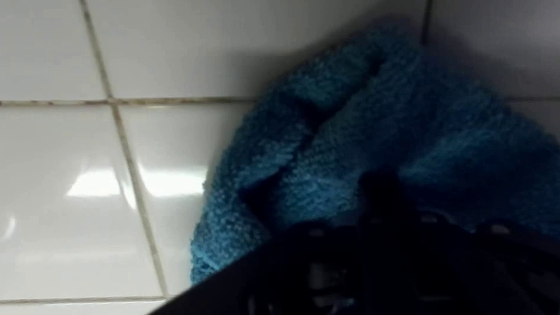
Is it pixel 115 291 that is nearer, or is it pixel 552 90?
pixel 552 90

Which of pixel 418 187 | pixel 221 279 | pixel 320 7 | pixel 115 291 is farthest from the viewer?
pixel 115 291

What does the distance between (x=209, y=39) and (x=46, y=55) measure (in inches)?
2.19

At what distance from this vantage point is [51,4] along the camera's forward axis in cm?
13.8

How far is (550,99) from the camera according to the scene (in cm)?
15.7

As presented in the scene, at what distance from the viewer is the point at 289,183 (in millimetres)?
154

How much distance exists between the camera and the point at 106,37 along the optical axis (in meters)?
0.14

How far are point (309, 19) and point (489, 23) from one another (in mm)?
61

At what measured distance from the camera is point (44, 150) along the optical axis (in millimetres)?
171

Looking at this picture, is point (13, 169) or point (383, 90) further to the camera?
point (13, 169)

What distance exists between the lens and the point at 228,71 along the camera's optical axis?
150 millimetres

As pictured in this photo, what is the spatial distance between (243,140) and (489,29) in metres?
0.09

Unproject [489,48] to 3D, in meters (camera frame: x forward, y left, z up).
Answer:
(0.145, -0.073, 0.038)

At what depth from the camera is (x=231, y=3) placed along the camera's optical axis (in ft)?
0.45

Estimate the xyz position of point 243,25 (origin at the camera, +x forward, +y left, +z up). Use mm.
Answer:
(141, 12, 43)

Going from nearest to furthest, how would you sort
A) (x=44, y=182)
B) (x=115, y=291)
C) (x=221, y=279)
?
(x=221, y=279), (x=44, y=182), (x=115, y=291)

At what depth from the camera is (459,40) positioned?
14.4 cm

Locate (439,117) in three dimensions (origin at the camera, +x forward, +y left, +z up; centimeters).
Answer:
(14.4, -5.4, 1.3)

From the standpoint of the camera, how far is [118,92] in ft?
0.51

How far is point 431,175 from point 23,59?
0.15 meters

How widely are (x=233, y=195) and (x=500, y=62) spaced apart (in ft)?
0.35

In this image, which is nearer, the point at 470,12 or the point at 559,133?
the point at 470,12
